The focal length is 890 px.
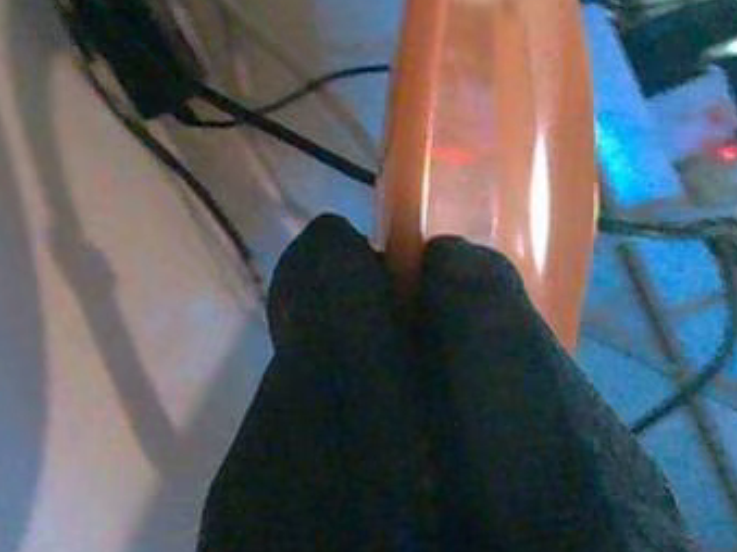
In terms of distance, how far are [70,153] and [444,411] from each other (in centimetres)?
29.3

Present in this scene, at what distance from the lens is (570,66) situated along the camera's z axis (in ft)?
0.668

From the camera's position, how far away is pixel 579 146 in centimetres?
22.1

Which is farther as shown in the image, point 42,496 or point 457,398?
point 42,496

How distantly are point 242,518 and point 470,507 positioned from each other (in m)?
0.017

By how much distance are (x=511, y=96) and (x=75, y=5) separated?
27.4 cm

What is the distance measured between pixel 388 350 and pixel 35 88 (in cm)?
29.4

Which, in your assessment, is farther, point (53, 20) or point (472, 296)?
point (53, 20)

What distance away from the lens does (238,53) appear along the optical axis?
1.510 feet

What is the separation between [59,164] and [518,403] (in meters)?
0.285

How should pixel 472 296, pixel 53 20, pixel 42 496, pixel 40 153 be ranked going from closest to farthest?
pixel 472 296
pixel 42 496
pixel 40 153
pixel 53 20

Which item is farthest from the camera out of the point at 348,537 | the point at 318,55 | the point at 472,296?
the point at 318,55

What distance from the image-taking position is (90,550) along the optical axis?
234 mm

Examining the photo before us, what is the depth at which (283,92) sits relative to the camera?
462 mm

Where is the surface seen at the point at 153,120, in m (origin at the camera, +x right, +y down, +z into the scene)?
(-0.112, -0.080, 0.439)

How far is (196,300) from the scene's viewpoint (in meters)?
0.398

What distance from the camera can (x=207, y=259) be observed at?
17.10 inches

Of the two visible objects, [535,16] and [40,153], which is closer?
[535,16]

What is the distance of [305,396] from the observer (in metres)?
0.069

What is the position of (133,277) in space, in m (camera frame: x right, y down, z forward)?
(-0.093, 0.001, 0.339)

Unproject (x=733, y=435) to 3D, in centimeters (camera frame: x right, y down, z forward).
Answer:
(20.9, 9.2, 51.6)

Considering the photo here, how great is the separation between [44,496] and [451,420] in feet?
0.602

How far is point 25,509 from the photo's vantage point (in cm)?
21.4
